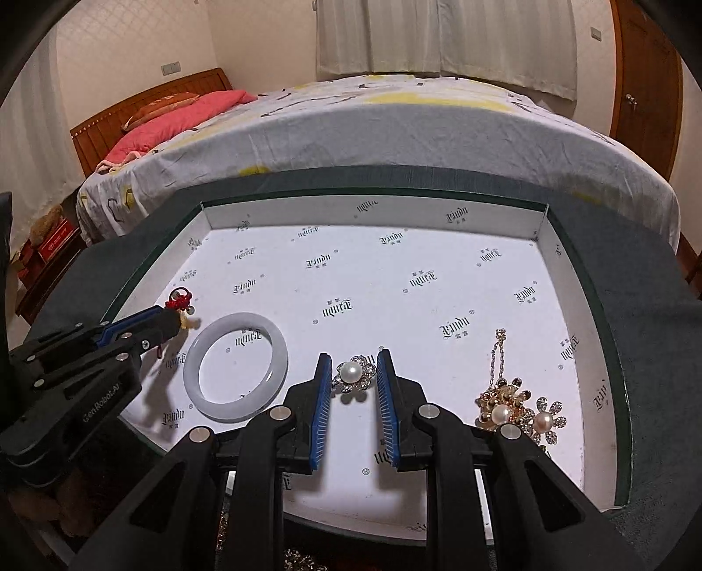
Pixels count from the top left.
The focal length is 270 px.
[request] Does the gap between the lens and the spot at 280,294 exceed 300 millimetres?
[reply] no
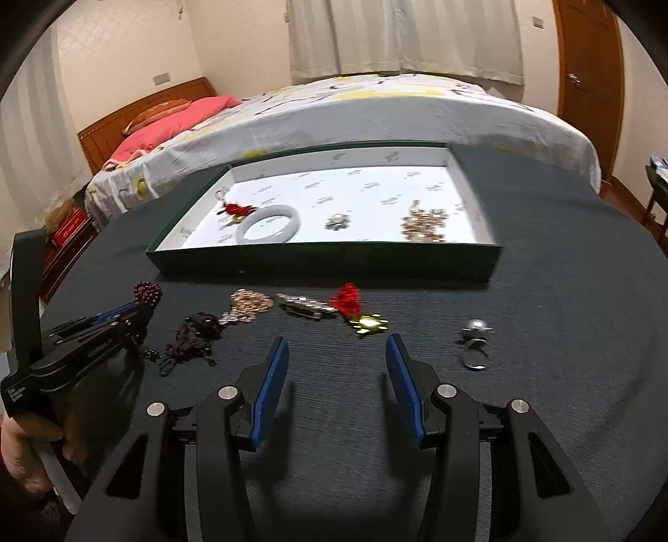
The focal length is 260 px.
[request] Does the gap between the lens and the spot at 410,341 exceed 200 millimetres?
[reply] no
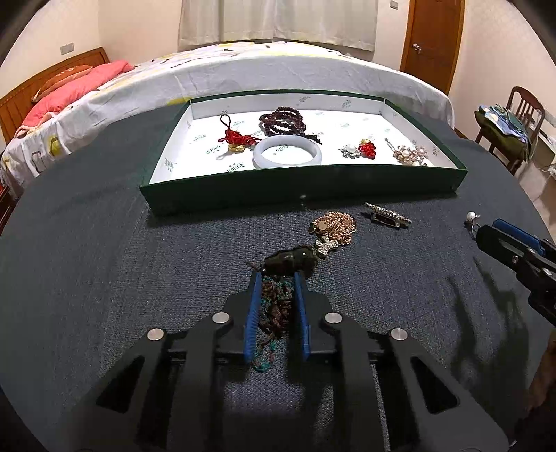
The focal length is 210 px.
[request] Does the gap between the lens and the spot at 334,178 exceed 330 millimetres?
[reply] no
